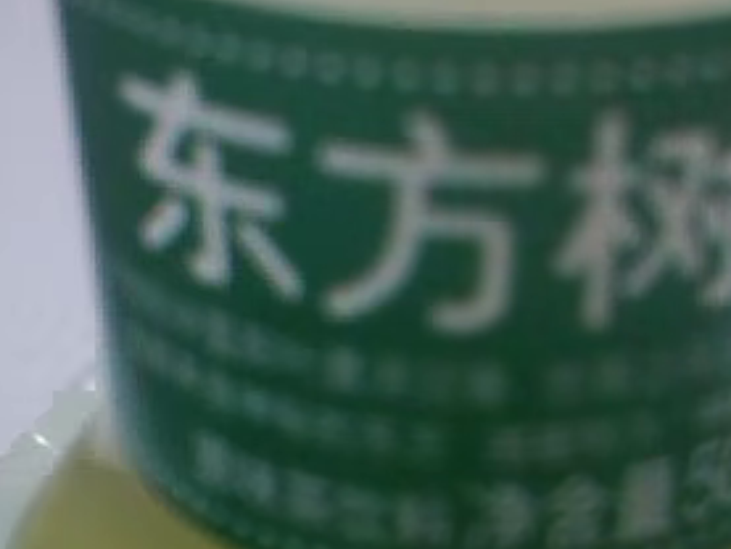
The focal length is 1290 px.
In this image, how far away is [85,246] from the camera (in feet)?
1.899

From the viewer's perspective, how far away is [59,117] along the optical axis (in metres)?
0.708

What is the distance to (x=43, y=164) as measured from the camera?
2.168 ft

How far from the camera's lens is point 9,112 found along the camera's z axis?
2.379 ft

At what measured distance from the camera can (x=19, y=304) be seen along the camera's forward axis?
1.786 feet

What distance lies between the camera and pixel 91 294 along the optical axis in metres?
0.542
